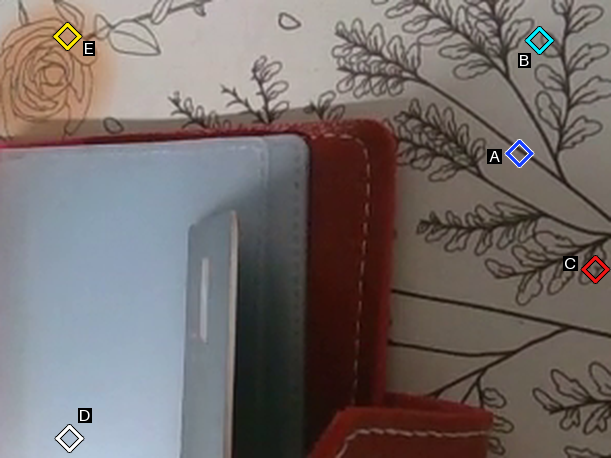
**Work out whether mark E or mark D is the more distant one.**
mark E

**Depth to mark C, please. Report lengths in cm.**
11.7 cm

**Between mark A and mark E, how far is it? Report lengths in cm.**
8.8 cm

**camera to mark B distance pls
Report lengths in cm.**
12.3 cm

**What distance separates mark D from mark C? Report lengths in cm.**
8.9 cm

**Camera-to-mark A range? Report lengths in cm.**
12.2 cm

